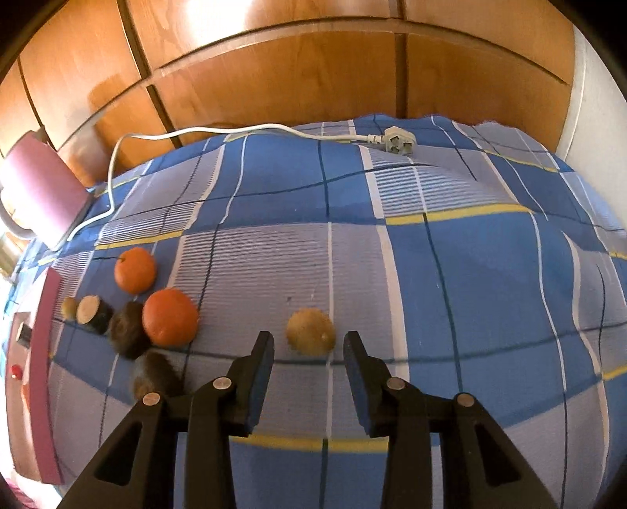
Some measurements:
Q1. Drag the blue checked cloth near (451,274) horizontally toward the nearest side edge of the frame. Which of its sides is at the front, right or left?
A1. right

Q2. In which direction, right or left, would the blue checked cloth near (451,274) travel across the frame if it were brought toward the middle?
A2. left

